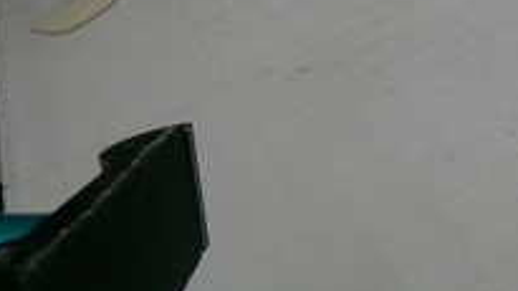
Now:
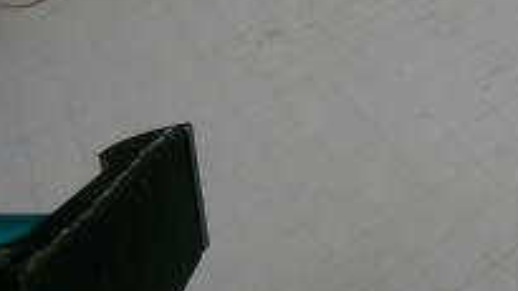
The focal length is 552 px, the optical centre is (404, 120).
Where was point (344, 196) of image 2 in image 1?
[373, 237]
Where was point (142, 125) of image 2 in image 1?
hidden
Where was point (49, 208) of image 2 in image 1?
hidden
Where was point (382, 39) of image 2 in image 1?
[409, 79]
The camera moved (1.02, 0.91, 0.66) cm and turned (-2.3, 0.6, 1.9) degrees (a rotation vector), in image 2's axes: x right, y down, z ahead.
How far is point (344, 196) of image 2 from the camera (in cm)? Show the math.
In image 1: (373, 237)
Lens distortion: small
Without the rotation = (373, 237) rotated by (2.3, -0.6, -1.9) degrees = (371, 215)
Disparity in x = 371 - 344 = 27 px
Pixels from centre = 371 - 404 = -33 px
Depth = (focal length * move right - pixels from centre * move ahead) / disparity = (552 * 1.02 - (-33) * 0.66) / 27 = (563.04 - (-21.78)) / 27 = 584.82 / 27 = 21.7 cm
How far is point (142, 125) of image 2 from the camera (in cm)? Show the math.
In image 1: hidden, so can't triangulate
Depth by eye ~ 26.9 cm
